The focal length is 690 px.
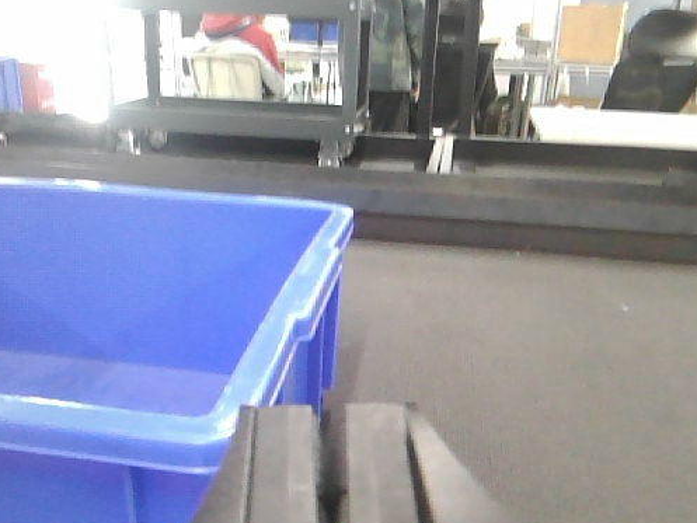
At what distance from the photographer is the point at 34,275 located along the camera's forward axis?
62.8 centimetres

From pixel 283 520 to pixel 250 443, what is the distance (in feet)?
0.058

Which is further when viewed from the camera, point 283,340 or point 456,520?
point 283,340

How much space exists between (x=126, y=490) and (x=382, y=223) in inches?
30.07

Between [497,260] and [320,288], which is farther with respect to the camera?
[497,260]

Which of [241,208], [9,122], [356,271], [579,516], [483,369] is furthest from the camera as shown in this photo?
[9,122]

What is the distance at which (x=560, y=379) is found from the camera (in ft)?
2.178

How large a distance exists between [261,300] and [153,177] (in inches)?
24.07

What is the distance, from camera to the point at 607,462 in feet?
1.781

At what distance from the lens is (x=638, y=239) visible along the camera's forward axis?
0.978 metres

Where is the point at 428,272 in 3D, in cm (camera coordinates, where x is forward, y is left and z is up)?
(91.4, -10.5, -1.5)

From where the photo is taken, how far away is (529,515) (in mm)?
482

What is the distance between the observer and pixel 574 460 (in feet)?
1.783

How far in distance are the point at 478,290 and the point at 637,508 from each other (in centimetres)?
39.5

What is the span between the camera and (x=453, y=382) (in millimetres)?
652

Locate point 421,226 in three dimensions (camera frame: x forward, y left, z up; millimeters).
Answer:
(1007, -105, 51)

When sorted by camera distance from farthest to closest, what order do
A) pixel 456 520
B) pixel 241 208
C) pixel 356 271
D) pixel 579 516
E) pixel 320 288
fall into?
pixel 356 271 → pixel 241 208 → pixel 579 516 → pixel 320 288 → pixel 456 520

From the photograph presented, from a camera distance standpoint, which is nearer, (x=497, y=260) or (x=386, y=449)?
(x=386, y=449)

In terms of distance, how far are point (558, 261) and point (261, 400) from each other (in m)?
0.764

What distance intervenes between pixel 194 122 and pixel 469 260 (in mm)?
1012

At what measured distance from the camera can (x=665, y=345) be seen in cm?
73.9

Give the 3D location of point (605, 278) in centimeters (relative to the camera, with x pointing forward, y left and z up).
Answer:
(91.6, -33.1, -2.2)

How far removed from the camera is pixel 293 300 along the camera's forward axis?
38.5 cm
